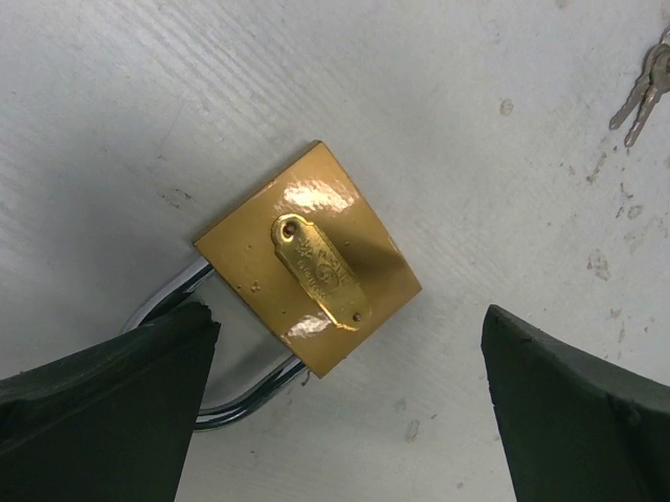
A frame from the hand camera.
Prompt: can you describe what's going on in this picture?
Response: a brass-coloured padlock with a shiny metal shackle lies on a pale, scuffed surface. a couple of small keys sit near the top right corner, and two dark gripper fingers come in from the bottom left and bottom right.

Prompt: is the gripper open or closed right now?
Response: it's open, with a wide gap between the two dark fingers.

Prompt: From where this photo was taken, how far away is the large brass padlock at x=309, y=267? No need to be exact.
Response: The large brass padlock at x=309, y=267 sits about 0.15 m away.

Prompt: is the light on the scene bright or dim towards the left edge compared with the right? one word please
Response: dim

